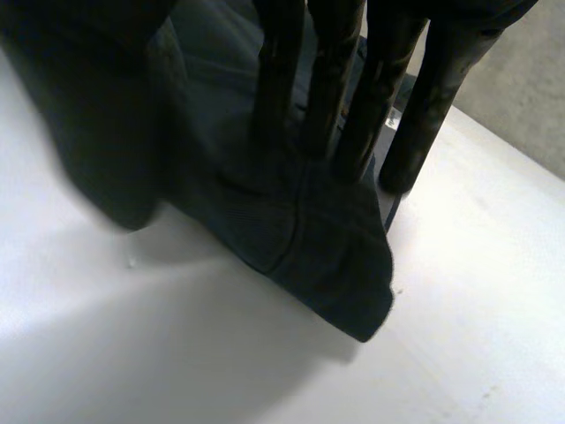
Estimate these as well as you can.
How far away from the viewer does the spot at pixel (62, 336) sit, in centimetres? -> 20.8 centimetres
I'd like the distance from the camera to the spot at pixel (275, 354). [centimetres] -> 23.7 centimetres
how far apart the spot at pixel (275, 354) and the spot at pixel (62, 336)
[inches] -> 5.3 inches
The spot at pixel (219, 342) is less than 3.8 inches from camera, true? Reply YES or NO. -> NO
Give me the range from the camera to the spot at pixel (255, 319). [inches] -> 9.8 inches
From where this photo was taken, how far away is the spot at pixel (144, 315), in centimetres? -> 22.8 centimetres
